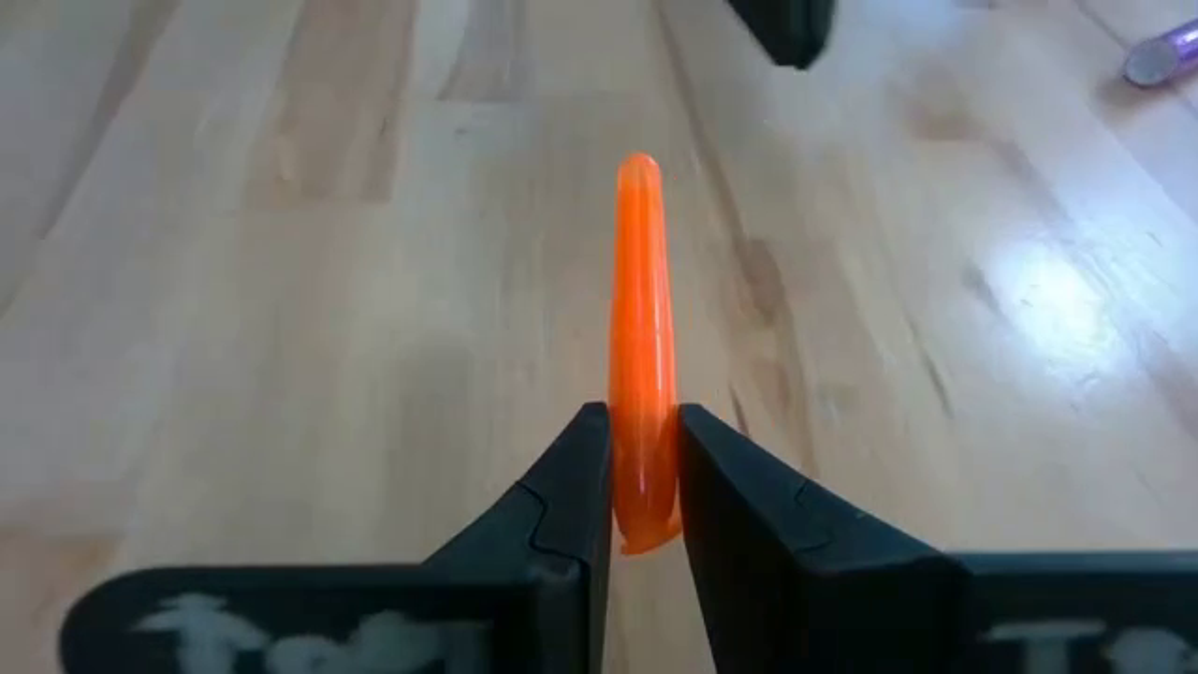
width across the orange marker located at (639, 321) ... 1.3 centimeters.
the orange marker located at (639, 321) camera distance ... 12.0 centimeters.
